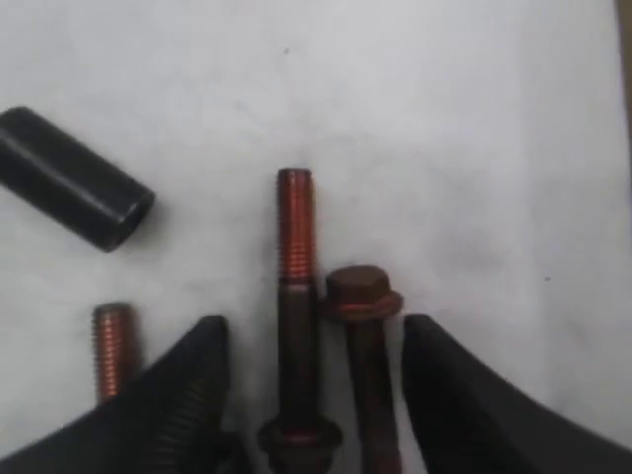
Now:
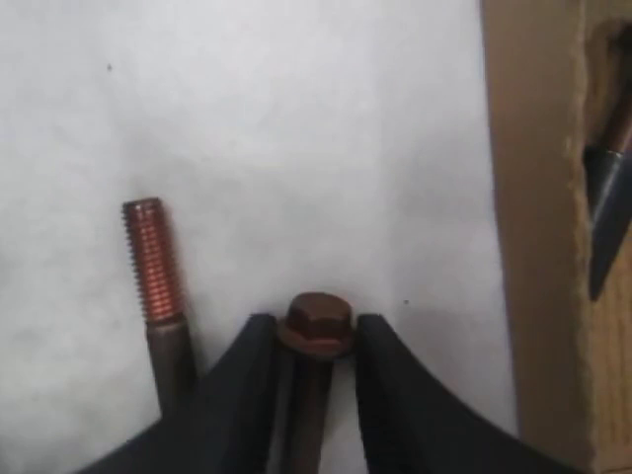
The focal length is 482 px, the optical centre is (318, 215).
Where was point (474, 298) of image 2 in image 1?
[612, 280]
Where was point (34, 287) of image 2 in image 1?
[203, 241]
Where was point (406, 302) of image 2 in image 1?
[547, 279]
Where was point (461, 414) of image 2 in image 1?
on the gripper
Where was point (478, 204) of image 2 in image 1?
[619, 186]
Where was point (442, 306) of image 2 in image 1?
[581, 286]
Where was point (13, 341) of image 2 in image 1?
[179, 291]
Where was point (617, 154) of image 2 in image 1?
out of view
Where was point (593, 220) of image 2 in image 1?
out of view
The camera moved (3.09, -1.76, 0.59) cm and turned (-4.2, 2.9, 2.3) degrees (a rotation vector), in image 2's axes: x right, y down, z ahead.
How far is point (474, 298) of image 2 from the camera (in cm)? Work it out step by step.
Same point in image 1: (612, 280)
Lens distortion: small
Without the rotation = (612, 280) rotated by (4.2, -2.9, -2.3) degrees = (579, 232)
Parallax in x = 579 − 474 = 105 px
Pixels from centre = 579 − 318 = 261 px
Depth = (focal length × move right − pixels from centre × move ahead) ÷ parallax = (482 × 3.09 − 261 × 0.59) ÷ 105 = (1489.38 − 153.99) ÷ 105 = 1335.39 ÷ 105 = 12.7 cm
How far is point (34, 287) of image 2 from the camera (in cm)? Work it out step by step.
Same point in image 1: (203, 241)
Lens distortion: small
Without the rotation = (203, 241) rotated by (4.2, -2.9, -2.3) degrees = (178, 211)
Parallax in x = 178 − 34 = 144 px
Pixels from centre = 178 − 318 = -140 px
Depth = (focal length × move right − pixels from centre × move ahead) ÷ parallax = (482 × 3.09 − (-140) × 0.59) ÷ 144 = (1489.38 − (-82.6)) ÷ 144 = 1571.98 ÷ 144 = 10.9 cm
